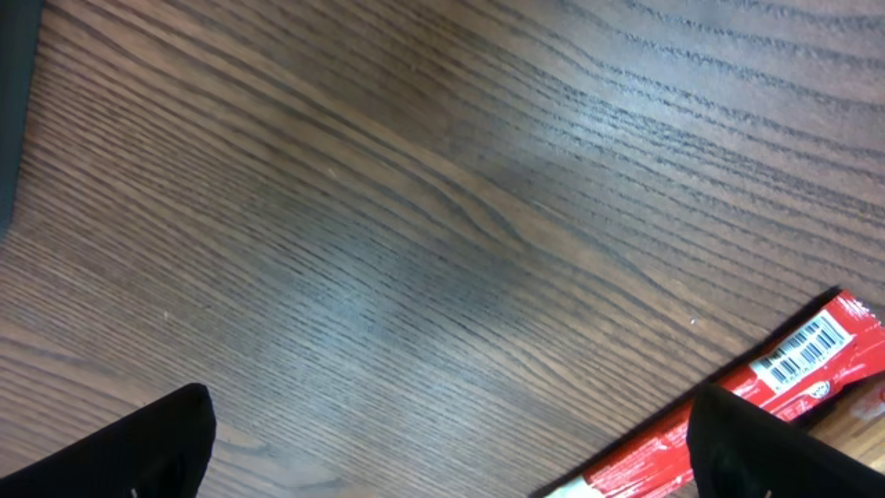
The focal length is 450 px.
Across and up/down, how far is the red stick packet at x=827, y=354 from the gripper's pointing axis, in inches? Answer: right 5.7 inches, down 1.4 inches
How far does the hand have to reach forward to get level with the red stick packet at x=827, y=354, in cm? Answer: 6.2 centimeters
